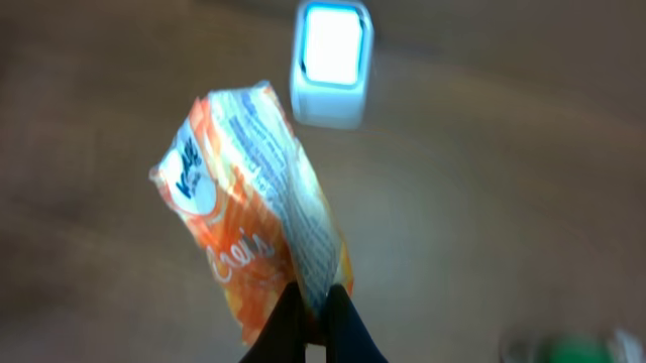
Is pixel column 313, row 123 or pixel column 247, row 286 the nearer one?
It looks like pixel column 247, row 286 is nearer.
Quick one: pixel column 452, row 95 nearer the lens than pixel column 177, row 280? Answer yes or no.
no
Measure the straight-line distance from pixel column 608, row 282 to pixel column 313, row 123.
The distance is about 15.7 in.
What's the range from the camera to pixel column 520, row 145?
That's 16.8 in.
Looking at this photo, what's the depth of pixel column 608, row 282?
14.8 in or so.
